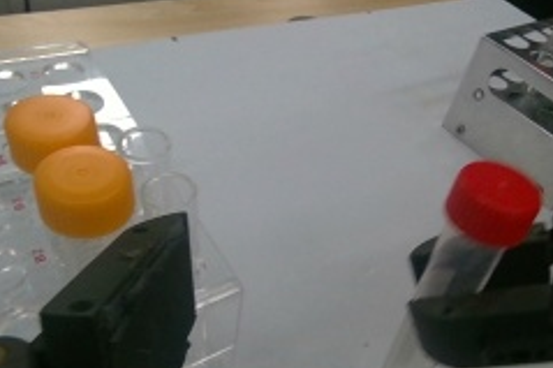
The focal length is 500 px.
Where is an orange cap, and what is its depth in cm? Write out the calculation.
Position in the image: (82, 181)
Edges: (83, 146), (83, 237)
Size in the image = 237 - 146 = 91 px
Actual size: about 2.1 cm
Distance = focal length * actual size / size in the image = 500 * 2.1 / 91 = 11.5 cm
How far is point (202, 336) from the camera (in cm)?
16.8
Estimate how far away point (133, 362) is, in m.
0.069
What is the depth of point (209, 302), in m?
0.156
